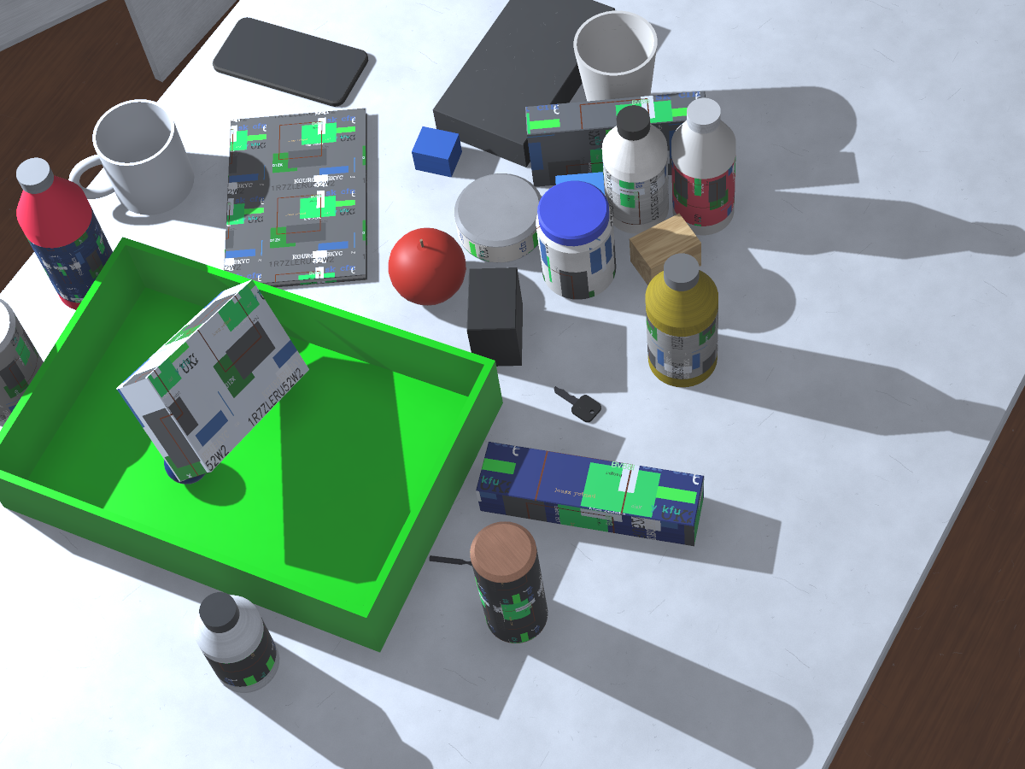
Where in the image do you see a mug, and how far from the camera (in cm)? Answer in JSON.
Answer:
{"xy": [135, 143], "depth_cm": 184.4}

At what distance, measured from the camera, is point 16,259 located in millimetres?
2685

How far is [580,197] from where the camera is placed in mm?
1666

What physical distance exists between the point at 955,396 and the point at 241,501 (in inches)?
25.28

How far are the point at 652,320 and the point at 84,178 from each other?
1392mm

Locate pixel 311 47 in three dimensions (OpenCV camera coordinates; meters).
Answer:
(-0.207, -0.346, 1.906)

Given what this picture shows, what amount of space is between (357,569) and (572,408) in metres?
0.242

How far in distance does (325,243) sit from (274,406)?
17.8cm

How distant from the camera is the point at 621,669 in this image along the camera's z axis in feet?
5.076

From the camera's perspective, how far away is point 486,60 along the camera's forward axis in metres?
1.840

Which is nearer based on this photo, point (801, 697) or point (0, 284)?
point (801, 697)

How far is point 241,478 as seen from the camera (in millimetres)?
1666

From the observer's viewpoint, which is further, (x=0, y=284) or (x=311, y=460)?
(x=0, y=284)

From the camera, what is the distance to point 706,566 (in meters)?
1.587

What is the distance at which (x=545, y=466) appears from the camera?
5.258 feet

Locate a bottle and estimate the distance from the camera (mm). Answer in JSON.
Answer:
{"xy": [236, 642], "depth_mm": 1493}

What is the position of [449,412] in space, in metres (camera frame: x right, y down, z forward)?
(-0.057, 0.025, 1.682)

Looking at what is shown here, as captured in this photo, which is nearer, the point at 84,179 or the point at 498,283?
the point at 498,283

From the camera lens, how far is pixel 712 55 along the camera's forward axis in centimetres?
186.6
